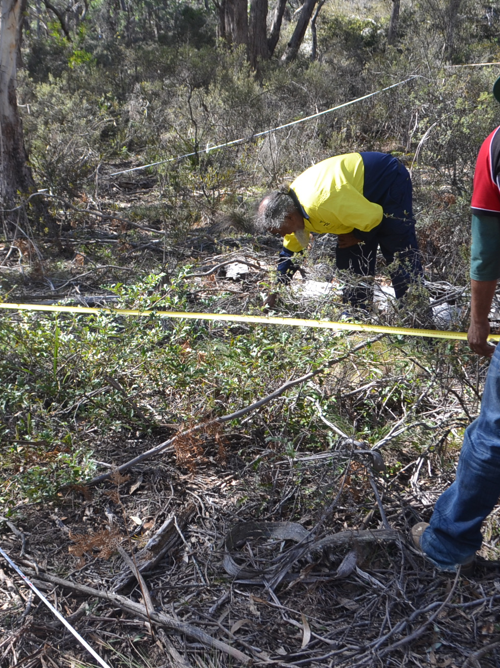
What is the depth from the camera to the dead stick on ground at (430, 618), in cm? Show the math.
Opposite edges: (377, 657), (460, 577)
Real span across the view ≈ 38.9 cm
Apparent span = √((460 − 377)² + (657 − 577)²) = 115 px
Focal length ≈ 710 px
Depth = focal length × real span / apparent span = 710 × 38.9 / 115 = 240.2 cm
